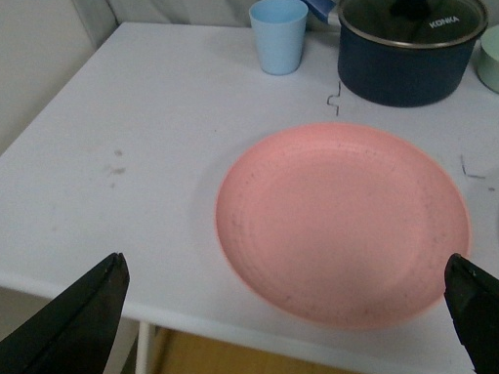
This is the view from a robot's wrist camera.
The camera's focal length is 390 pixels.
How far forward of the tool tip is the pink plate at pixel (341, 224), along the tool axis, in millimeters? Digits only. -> 227
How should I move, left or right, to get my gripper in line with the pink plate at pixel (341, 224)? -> right
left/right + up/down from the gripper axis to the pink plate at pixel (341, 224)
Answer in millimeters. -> 87 right; 162 down
